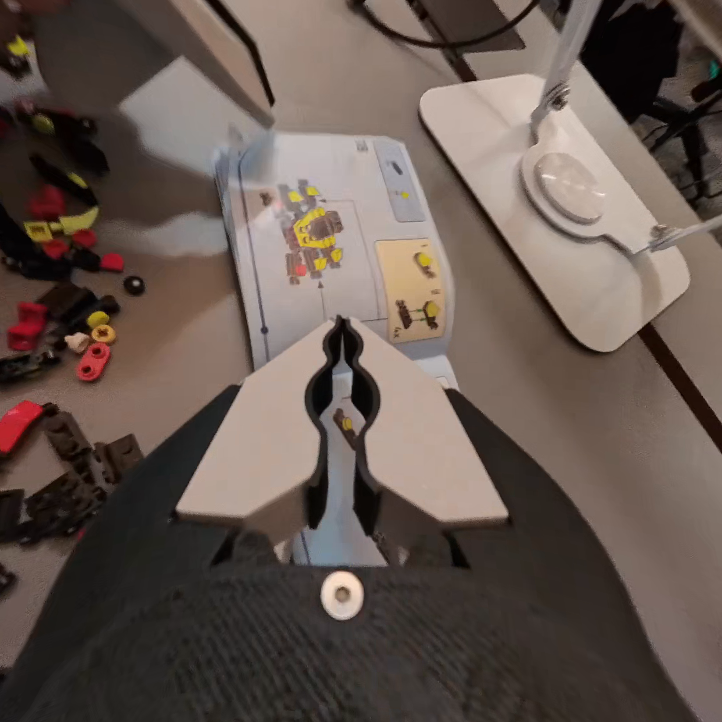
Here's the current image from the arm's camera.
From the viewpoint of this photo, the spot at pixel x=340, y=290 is 164 millimeters away.
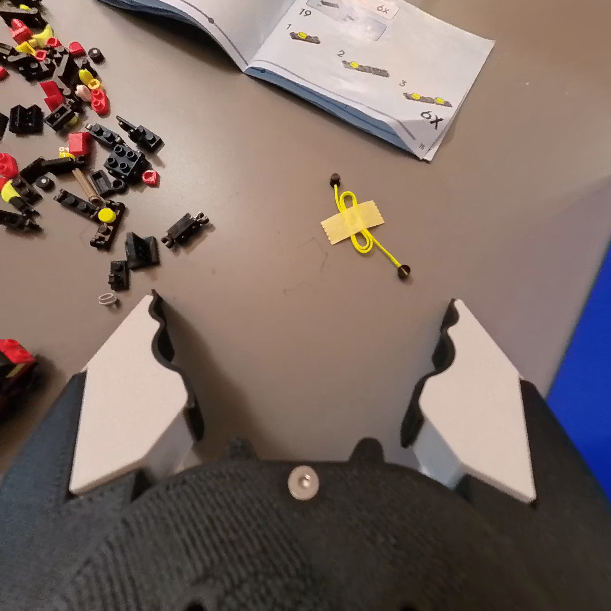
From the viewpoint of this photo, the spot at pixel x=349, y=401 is 132 millimeters away.
